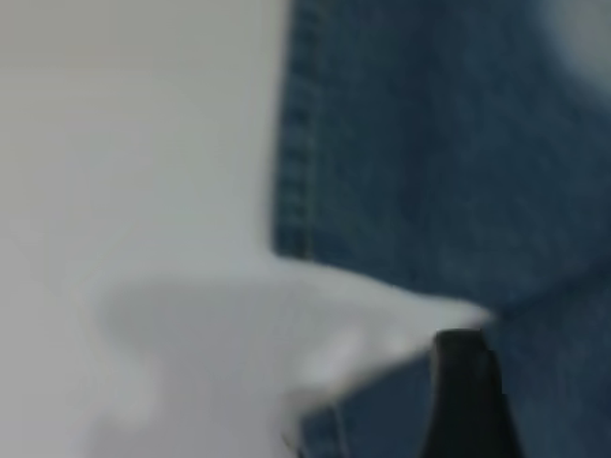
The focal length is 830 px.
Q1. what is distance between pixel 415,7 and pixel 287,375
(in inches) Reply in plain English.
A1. 7.3 in

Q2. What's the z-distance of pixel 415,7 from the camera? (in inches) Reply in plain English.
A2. The depth is 15.8 in.

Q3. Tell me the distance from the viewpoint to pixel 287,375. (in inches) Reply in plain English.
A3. Its depth is about 14.7 in.

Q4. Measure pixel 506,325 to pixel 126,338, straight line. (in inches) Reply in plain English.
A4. Somewhere around 6.7 in.

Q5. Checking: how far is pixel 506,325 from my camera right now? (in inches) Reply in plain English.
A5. Around 14.8 in.

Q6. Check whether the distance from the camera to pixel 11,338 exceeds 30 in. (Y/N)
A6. N

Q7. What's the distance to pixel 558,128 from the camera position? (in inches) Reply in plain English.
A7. The depth is 15.4 in.

